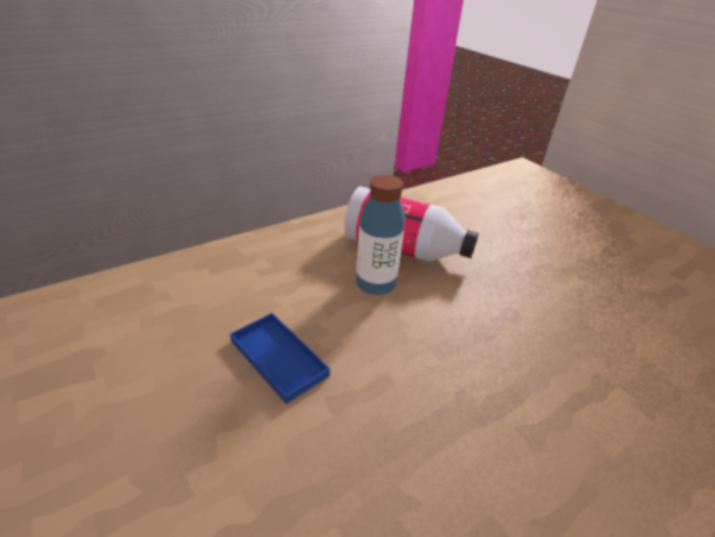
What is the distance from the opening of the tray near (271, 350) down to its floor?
0.8cm
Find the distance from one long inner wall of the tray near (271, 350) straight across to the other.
4.1cm
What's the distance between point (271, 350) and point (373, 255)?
13.0cm
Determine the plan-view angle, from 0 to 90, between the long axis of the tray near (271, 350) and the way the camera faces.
44°
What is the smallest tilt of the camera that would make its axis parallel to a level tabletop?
37°
